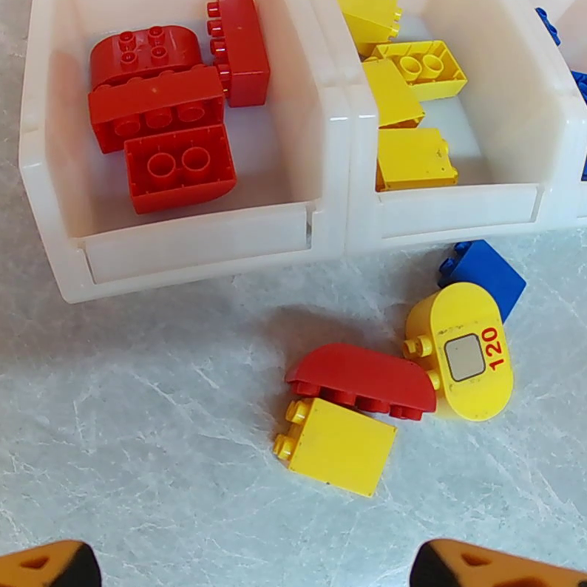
Does moving the yellow lego near column 332, row 444 leftward, as the camera sees it, eat into the gap between it and the blue brick near column 477, row 263?
no
Quick one: tapping the blue brick near column 477, row 263 to move it farther from the red lego near column 342, row 373. right or left side, as seen in the image?
left
